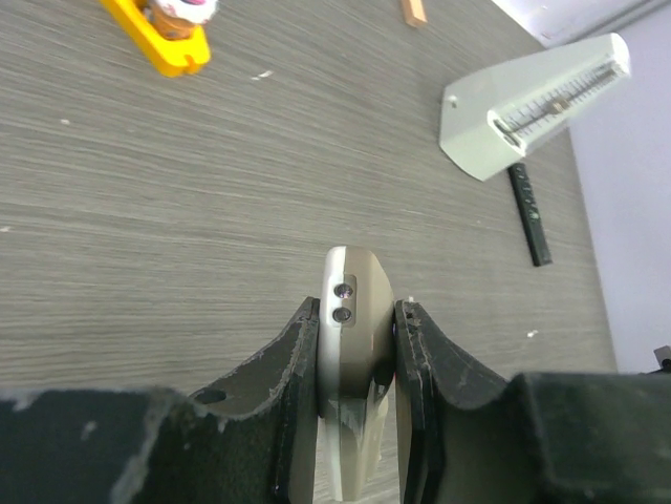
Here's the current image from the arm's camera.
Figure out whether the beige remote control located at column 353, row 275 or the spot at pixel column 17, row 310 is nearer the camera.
The beige remote control located at column 353, row 275.
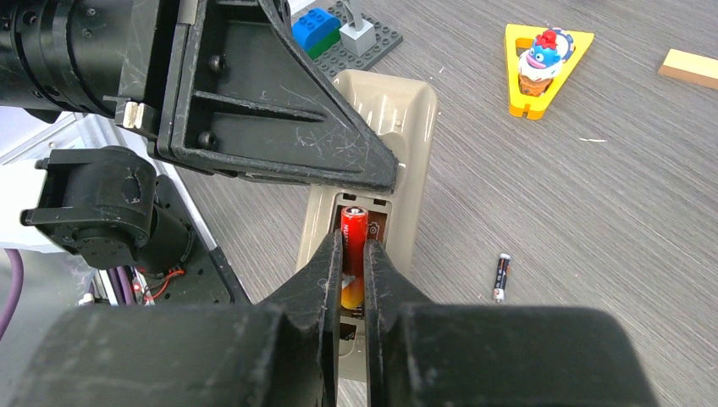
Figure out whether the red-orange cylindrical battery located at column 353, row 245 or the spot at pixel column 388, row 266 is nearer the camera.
The spot at pixel column 388, row 266.
